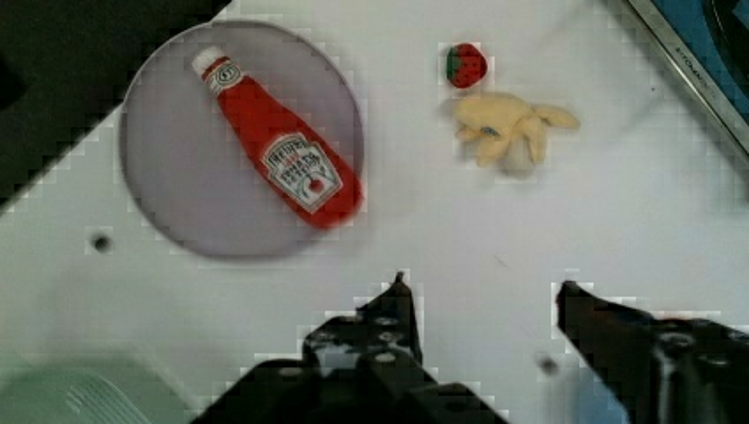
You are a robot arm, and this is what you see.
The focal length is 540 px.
Q: How far from the red ketchup at 278,158 is the round mauve-grey plate at 166,193?
A: 0.09 meters
B: 0.13 meters
A: B: 0.13 meters
Q: the depth at the round mauve-grey plate at 166,193?
A: 3.06 meters
B: 1.71 meters
C: 0.54 meters
D: 0.96 meters
A: C: 0.54 meters
Q: Looking at the small strawberry at 465,64, how wide is it?
A: 0.04 meters
B: 0.06 meters
A: A: 0.04 meters
Q: Measure how far the pale yellow banana at 507,133 and the white table at 493,219 are from each other.
A: 0.05 meters
B: 0.09 meters
A: B: 0.09 meters
Q: From the camera, how far is the small strawberry at 465,64?
A: 0.54 meters
B: 0.93 meters
A: A: 0.54 meters
Q: I want to know how far the white table at 493,219 is from the camera.
A: 0.56 meters
B: 0.17 meters
C: 0.31 meters
D: 1.01 meters
A: A: 0.56 meters
